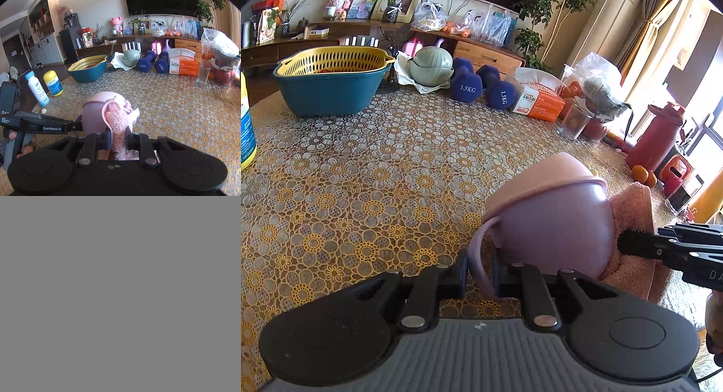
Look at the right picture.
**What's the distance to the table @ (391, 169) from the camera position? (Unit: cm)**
around 23.8 centimeters

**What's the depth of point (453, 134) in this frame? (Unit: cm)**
around 32.7 centimeters

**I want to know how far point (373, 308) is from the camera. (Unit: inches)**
around 2.4 inches

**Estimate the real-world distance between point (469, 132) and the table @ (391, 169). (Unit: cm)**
around 15.5 centimeters

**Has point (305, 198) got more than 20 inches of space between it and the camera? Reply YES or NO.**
NO

